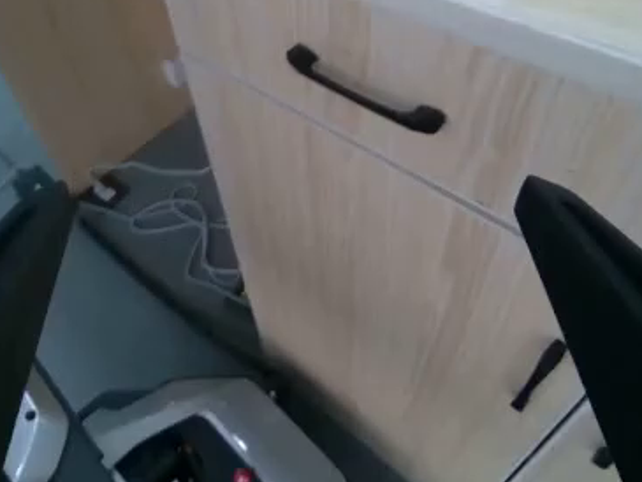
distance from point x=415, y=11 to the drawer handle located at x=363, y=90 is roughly 0.09 m
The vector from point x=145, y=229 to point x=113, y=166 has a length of 0.24 m.
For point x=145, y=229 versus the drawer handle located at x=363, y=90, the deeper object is point x=145, y=229.
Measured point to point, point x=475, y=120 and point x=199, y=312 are 1.13 m apart.
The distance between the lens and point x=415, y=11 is 0.34 m.
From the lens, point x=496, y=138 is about 0.37 m away.
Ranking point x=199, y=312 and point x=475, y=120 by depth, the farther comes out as point x=199, y=312.
